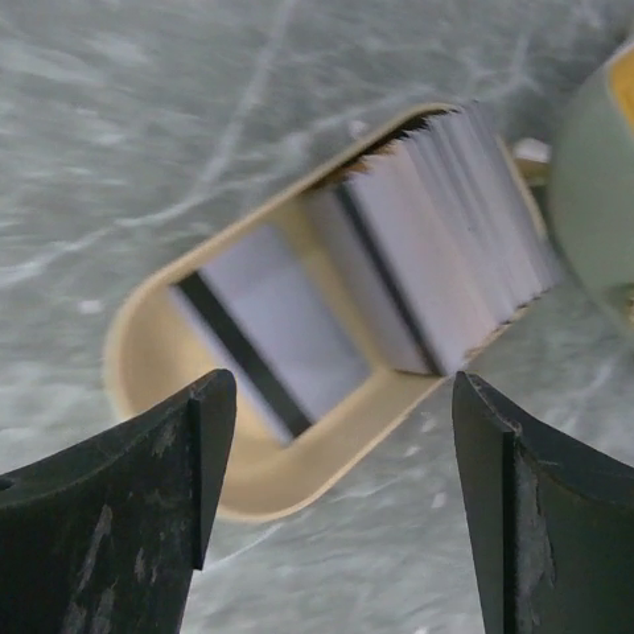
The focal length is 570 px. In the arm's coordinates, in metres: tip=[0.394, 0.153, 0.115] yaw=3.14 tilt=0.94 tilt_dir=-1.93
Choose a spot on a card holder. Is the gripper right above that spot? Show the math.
Card holder: at (285, 468)
Spot straight below the gripper: (242, 355)
Offset right in the picture ≈ 0.017 m
Offset up in the picture ≈ -0.049 m
Picture right, in the arm's axes = (cos(yaw), sin(yaw)) = (cos(3.14), sin(3.14)) = (-1.000, 0.002)
Picture up, in the arm's axes = (-sin(yaw), cos(yaw)) = (-0.002, -1.000)
Move = offset right · picture right + offset up · picture up = 0.017 · (-1.000, 0.002) + (-0.049) · (-0.002, -1.000) = (-0.017, 0.049) m
Goal = tip + move = (0.394, 0.153) + (-0.017, 0.049) = (0.377, 0.202) m
Distance to move = √((-0.017)² + 0.049²) = 0.052 m
Lined up (within 0.02 m)? 0.052 ≥ 0.02, so no
